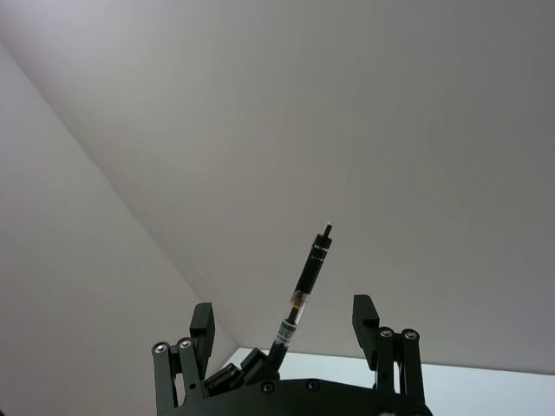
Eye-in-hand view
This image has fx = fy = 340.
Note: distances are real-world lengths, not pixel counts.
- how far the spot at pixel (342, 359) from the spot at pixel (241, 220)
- It's about 11.7 inches.
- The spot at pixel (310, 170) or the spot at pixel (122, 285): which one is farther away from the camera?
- That's the spot at pixel (122, 285).
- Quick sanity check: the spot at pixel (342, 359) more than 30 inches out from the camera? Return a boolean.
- False
